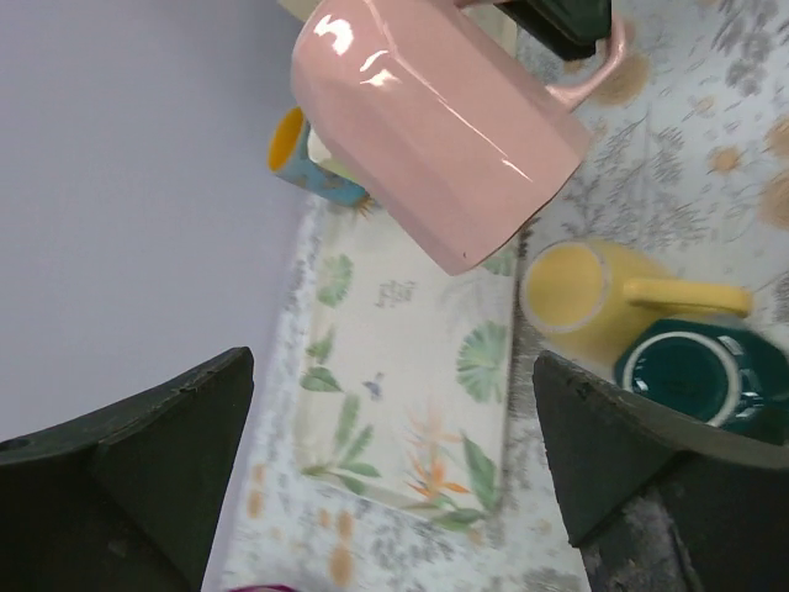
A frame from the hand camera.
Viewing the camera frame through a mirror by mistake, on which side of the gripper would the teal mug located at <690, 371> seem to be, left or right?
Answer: left
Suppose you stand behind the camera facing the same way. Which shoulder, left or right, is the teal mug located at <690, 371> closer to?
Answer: right
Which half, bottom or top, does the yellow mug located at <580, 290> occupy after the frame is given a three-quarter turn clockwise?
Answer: top
